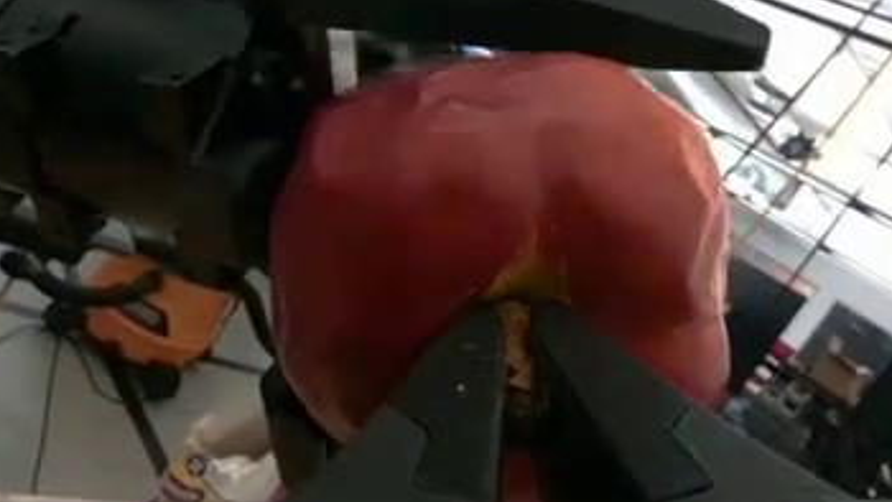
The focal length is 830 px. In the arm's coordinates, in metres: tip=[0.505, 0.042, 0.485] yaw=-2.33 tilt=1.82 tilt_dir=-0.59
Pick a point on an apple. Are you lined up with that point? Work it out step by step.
Apple: at (500, 210)
Spot straight below the gripper: (522, 329)
Gap right in the image: about -0.012 m
Gap up in the image: about 0.000 m
Image right, in the arm's axes = (cos(yaw), sin(yaw)) = (cos(-2.33), sin(-2.33)) = (-0.688, -0.725)
Image up, in the arm's axes = (-sin(yaw), cos(yaw)) = (0.725, -0.688)
Move = gap right * image right + gap up * image up = -0.012 * (-0.688, -0.725) + 0.000 * (0.725, -0.688) = (0.008, 0.009) m
Target = tip + move = (0.505, 0.042) + (0.008, 0.009) = (0.513, 0.051) m
Length of the move = sqrt(0.008^2 + 0.009^2) = 0.012 m
Lined up (within 0.02 m)? 0.012 < 0.02, so yes
